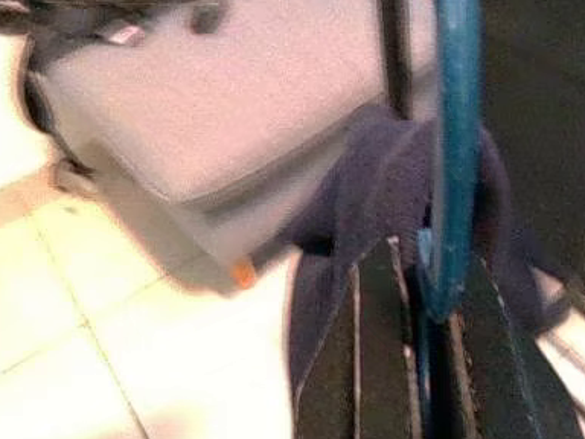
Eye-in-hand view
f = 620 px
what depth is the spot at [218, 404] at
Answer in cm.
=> 92.8 centimetres
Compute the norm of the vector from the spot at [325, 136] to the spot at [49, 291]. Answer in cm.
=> 56.7 centimetres
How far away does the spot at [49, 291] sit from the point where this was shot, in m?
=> 1.105 metres
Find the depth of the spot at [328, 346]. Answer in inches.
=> 3.1 inches
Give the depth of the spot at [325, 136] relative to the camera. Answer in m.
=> 0.850 metres
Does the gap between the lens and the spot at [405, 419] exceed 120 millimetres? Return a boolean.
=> false
